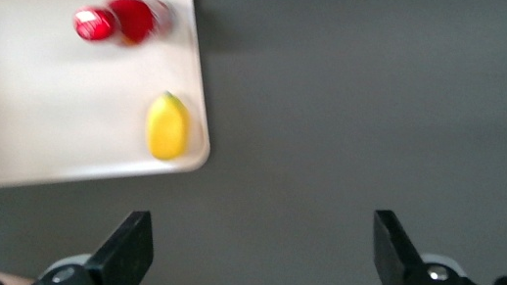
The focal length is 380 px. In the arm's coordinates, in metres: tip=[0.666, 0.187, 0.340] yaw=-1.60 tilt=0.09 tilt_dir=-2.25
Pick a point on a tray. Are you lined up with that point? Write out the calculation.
Tray: at (53, 97)
Going straight down, the gripper lands at: (257, 82)
Offset right in the picture ≈ -0.259 m
Offset up in the picture ≈ -0.010 m
Picture right, in the arm's axes = (cos(yaw), sin(yaw)) = (cos(-1.60), sin(-1.60)) = (-0.029, -1.000)
Picture up, in the arm's axes = (-sin(yaw), cos(yaw)) = (1.000, -0.029)
Move = offset right × picture right + offset up × picture up = -0.259 × (-0.029, -1.000) + (-0.010) × (1.000, -0.029) = (-0.002, 0.259) m
Target = tip + move = (0.666, 0.187) + (-0.002, 0.259) = (0.664, 0.446) m
Distance to move = √((-0.002)² + 0.259²) = 0.259 m
Lined up (within 0.02 m)? 0.259 ≥ 0.02, so no
